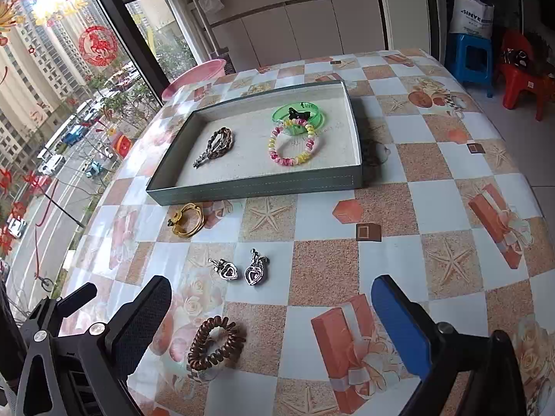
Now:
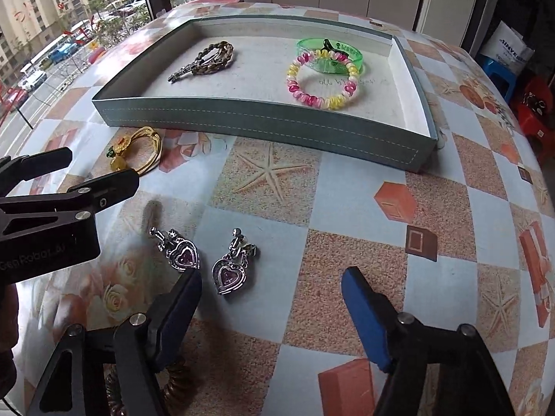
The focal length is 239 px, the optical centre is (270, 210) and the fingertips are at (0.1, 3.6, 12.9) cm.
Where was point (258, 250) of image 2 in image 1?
[268, 259]
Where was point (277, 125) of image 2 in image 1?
[268, 187]
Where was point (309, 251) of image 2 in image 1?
[296, 253]
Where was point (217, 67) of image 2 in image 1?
[224, 150]
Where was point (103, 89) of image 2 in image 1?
[150, 181]
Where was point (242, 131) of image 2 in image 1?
[249, 194]
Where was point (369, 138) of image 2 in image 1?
[322, 178]
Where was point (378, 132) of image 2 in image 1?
[327, 173]
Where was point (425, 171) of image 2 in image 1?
[370, 184]
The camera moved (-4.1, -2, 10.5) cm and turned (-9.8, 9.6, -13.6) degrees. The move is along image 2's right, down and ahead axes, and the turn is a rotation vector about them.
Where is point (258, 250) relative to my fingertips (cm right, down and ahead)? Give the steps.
Same point in image 1: (268, 259)
Lens distortion: small
Corrected for the turn = (268, 259) rotated by (9.8, -9.6, 13.6) degrees = (222, 212)
Disparity in y = 212 - 250 = -38 px
Pixels from centre = 212 - 210 = 2 px
Depth = (focal length * move down - pixels from centre * move ahead) / disparity = (239 * (-2) - 2 * 10.5) / (-38) = (-478 - 21) / (-38) = -499 / (-38) = 13.1 cm
Right of the camera = (x - centre x) * depth / focal length = (258 - 270) * 13.1 / 239 = -0.7 cm
Down from the camera = (y - centre y) * depth / focal length = (250 - 210) * 13.1 / 239 = 2.2 cm
From the fingertips = (right, down, depth) - fingertips = (-0.7, 2.2, 13.1) - (0.1, 3.6, 12.9) = (-0.8, -1.4, 0.2) cm
Between the fingers? maybe
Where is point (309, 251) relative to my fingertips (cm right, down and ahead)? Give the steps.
Same point in image 1: (296, 253)
Lens distortion: small
Corrected for the turn = (296, 253) rotated by (9.8, -9.6, 13.6) degrees = (250, 212)
Disparity in x = 250 - 309 = -59 px
Pixels from centre = 250 - 270 = -20 px
Depth = (focal length * move right - pixels from centre * move ahead) / disparity = (239 * (-4.1) - (-20) * 10.5) / (-59) = (-979.9 - (-210)) / (-59) = -769.9 / (-59) = 13.0 cm
Right of the camera = (x - centre x) * depth / focal length = (309 - 270) * 13.0 / 239 = 2.1 cm
Down from the camera = (y - centre y) * depth / focal length = (251 - 210) * 13.0 / 239 = 2.2 cm
From the fingertips = (right, down, depth) - fingertips = (2.1, 2.2, 13.0) - (0.1, 3.6, 12.9) = (2.0, -1.4, 0.1) cm
Between the fingers? maybe
